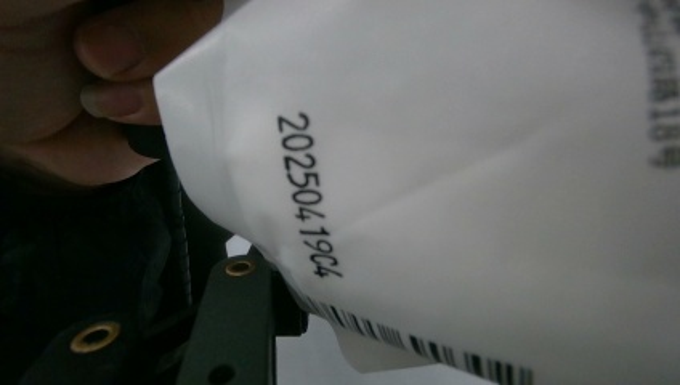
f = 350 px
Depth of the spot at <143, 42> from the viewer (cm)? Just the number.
8.5
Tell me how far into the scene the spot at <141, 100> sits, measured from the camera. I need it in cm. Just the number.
9.3
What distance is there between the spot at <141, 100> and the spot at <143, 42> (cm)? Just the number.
1.5
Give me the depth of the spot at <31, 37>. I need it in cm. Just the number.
8.2
